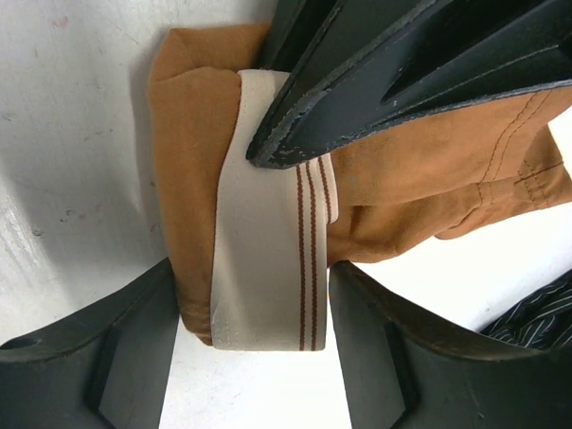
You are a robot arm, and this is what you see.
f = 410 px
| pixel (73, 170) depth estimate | 111 mm. |
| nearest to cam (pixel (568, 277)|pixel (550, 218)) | Pixel (550, 218). |
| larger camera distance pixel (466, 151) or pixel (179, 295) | Pixel (466, 151). |
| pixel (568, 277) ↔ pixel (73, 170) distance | 379 mm. |
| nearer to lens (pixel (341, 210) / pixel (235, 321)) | Pixel (235, 321). |
